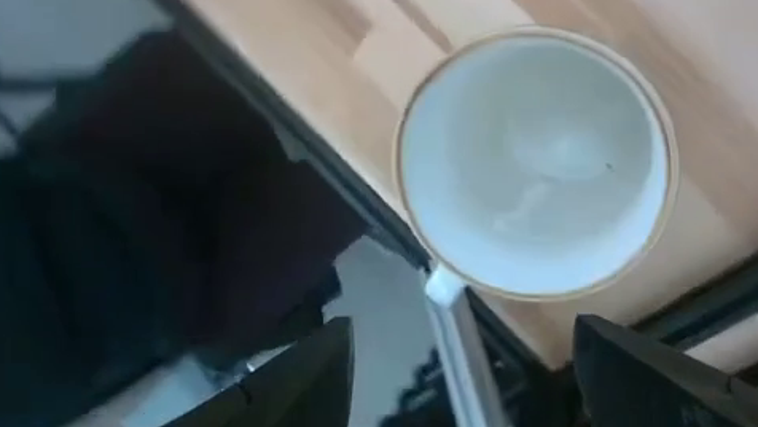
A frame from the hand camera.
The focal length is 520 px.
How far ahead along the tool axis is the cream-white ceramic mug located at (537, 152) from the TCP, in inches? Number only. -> 7.3
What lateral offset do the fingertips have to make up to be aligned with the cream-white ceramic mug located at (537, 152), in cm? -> right: 5.6
